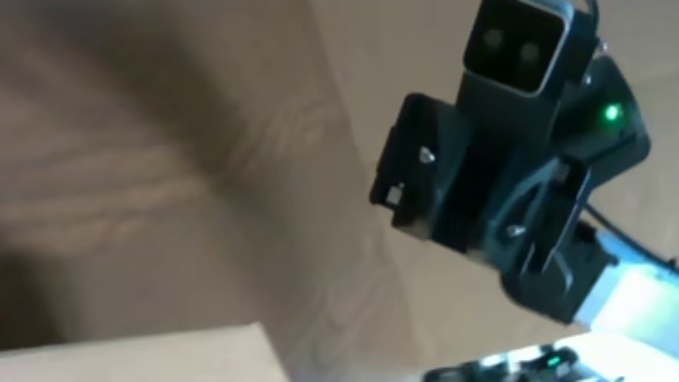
<question>Distance from camera: which is greater, point (x=517, y=35) or point (x=62, y=72)?</question>
<answer>Point (x=62, y=72)</answer>
